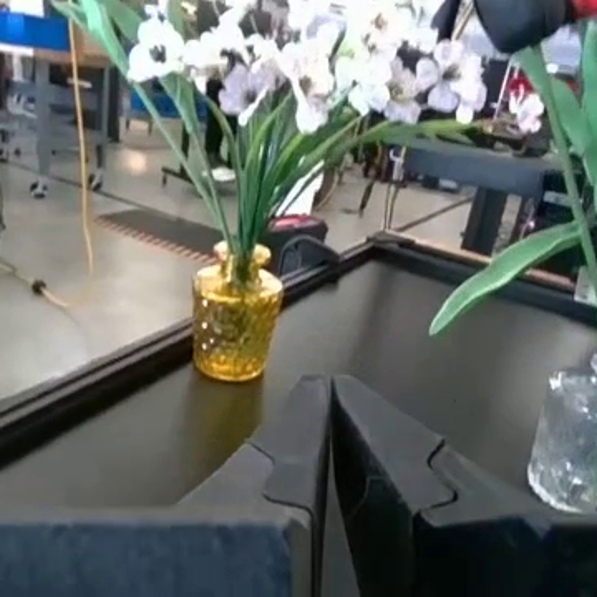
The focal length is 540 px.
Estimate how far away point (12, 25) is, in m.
3.593
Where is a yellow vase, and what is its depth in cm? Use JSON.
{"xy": [237, 325], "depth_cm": 41.2}
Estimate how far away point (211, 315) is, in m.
0.412
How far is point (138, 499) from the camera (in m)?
0.302
